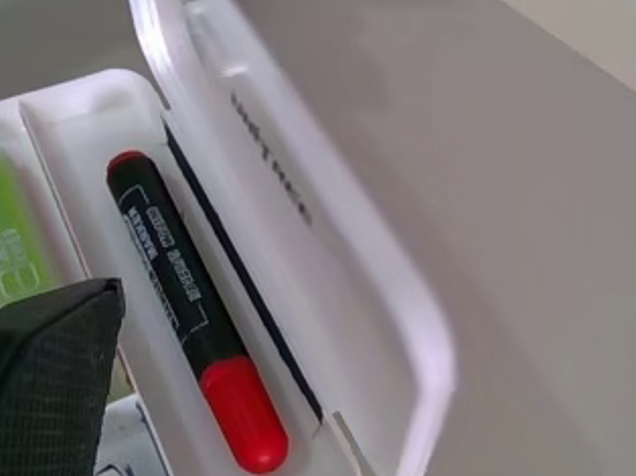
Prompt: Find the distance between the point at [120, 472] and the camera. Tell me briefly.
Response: Roughly 231 mm from the viewpoint.

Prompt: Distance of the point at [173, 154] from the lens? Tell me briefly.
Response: Roughly 301 mm from the viewpoint.

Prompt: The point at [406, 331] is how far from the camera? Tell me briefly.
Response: 162 mm from the camera.

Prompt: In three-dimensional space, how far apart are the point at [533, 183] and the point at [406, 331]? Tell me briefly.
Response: Around 174 mm, point to point.

